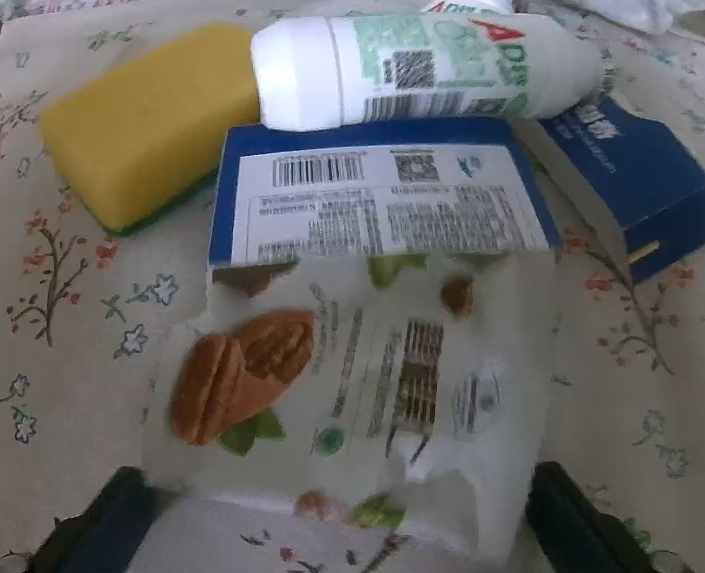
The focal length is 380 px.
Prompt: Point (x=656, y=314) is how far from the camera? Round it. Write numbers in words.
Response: eleven centimetres

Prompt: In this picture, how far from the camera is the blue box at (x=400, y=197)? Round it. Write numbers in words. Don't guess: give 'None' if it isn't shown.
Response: ten centimetres

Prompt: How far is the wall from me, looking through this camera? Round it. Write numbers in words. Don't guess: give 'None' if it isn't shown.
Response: None

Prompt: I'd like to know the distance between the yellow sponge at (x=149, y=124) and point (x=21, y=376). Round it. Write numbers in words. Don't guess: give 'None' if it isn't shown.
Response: eight centimetres

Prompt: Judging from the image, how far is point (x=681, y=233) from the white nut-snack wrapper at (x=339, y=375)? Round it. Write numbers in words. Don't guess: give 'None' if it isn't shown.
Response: twelve centimetres

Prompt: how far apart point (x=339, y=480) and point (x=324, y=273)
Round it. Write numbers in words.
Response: four centimetres

